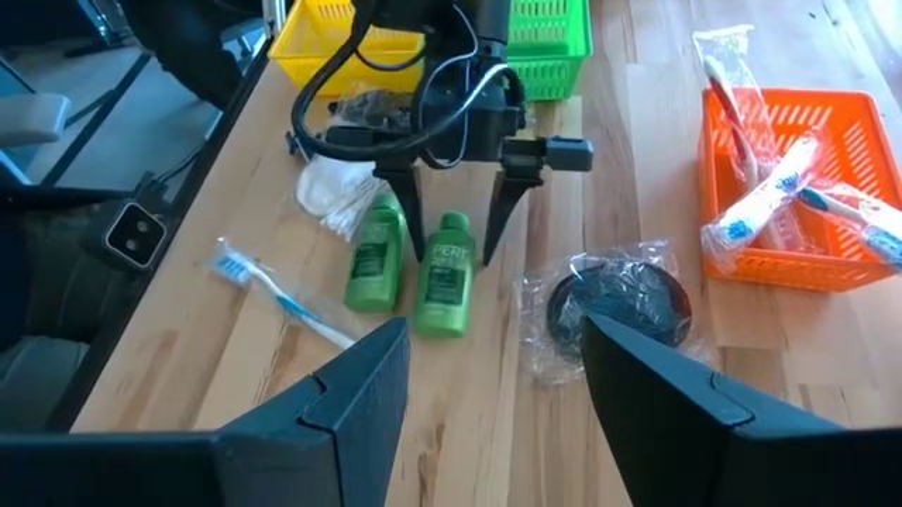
Operator: Give the horizontal offset in the image from the fingertips to the orange tray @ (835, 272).
Robot: Right 22.0 cm
Operator: How far is the toothbrush @ (240, 269) from the end of the gripper fingers?
Robot: 31.4 cm
Operator: The green bottle @ (446, 269) is on the left or the right of the end effector?
Robot: Left
Operator: Robot self-check: advance 10 cm in gripper direction; still short of the green bottle @ (446, 269)? (Y/N)
Robot: Y
Operator: distance camera the orange tray
Robot: 27.7 cm
